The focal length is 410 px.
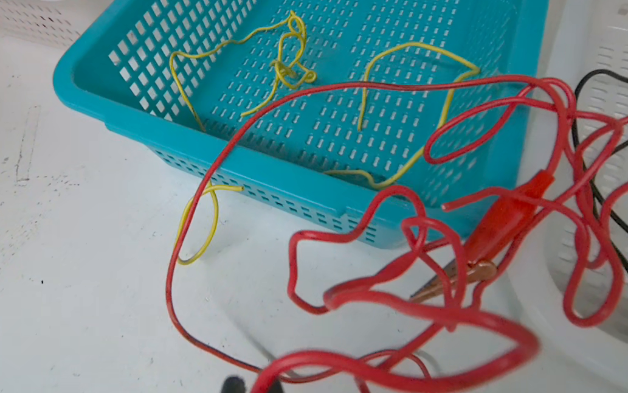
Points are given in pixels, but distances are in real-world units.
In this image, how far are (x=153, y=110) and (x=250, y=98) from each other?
8.8 centimetres

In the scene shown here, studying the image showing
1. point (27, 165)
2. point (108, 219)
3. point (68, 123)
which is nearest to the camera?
point (108, 219)

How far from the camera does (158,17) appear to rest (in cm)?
28.9

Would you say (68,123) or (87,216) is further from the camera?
(68,123)

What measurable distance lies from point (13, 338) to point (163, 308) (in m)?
0.105

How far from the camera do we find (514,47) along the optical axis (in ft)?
0.751

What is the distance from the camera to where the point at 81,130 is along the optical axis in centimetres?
34.2

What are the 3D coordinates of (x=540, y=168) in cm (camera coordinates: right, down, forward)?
(9.5, -1.2, 19.4)

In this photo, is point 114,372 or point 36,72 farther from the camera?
point 36,72

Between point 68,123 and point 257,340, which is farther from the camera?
point 68,123

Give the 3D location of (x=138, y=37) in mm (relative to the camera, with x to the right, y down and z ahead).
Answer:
(-128, -109, 275)

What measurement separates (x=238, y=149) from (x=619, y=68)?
32.0 centimetres

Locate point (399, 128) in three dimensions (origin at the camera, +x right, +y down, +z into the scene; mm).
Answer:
(64, -52, 334)

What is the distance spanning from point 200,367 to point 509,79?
8.90 inches

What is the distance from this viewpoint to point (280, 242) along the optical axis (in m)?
0.289

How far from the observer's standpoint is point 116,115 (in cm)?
21.1

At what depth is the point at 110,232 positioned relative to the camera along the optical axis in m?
0.293

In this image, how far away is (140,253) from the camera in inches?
11.20

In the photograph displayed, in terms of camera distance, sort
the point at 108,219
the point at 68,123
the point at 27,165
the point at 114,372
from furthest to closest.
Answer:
1. the point at 68,123
2. the point at 27,165
3. the point at 108,219
4. the point at 114,372

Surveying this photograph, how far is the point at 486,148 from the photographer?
206mm

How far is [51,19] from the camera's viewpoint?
324mm

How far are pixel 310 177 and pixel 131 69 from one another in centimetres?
17.3

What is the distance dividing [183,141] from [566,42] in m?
0.202
